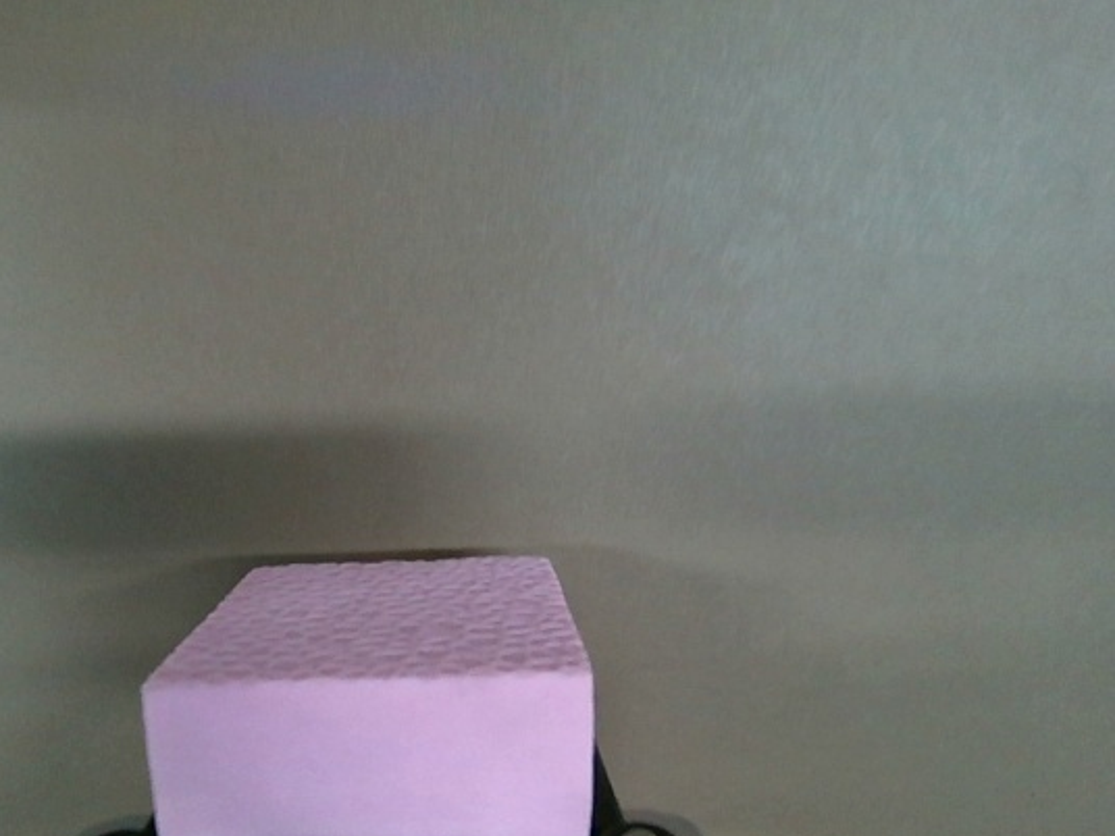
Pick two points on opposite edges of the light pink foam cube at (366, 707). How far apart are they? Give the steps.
True size ≈ 5.8 cm
Opposite edges: (144, 709), (591, 706)
Size in the image = √((591 - 144)² + (709 - 706)²) = 447 px
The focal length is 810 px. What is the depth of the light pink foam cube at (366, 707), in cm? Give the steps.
Depth = focal length × true size / size in the image = 810 × 5.8 / 447 = 10.5 cm
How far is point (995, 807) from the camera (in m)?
0.19
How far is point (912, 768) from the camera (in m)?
0.19
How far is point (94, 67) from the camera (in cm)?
17.5
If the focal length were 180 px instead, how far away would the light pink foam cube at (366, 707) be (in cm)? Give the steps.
Depth = focal length × true size / size in the image = 180 × 5.8 / 447 = 2.3 cm
